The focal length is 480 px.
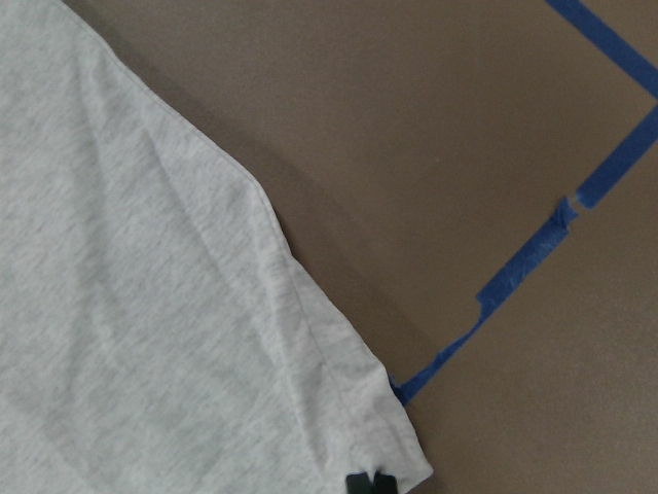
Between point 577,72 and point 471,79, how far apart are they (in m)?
0.045

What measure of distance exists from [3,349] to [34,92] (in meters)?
0.116

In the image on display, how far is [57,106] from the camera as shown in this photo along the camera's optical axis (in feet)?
0.706

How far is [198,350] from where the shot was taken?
20.5 centimetres

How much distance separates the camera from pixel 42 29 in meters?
0.218

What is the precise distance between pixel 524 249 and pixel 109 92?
0.196m

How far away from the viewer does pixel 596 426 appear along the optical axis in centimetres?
19.7

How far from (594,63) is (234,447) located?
226 mm

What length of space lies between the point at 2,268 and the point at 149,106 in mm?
97

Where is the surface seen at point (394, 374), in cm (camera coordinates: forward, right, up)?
(20.2, 2.7, -5.5)

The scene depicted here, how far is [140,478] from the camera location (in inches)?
7.96

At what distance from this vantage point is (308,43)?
0.212 meters

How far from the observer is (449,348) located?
20.2cm

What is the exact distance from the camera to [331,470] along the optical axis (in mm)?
188

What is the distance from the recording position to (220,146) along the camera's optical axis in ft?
0.692

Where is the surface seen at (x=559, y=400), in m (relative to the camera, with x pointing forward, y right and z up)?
(0.199, 0.096, -0.065)

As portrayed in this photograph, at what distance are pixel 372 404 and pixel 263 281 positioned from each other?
6.7 cm

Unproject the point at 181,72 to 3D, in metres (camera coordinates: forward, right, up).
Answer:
(0.214, -0.067, 0.078)
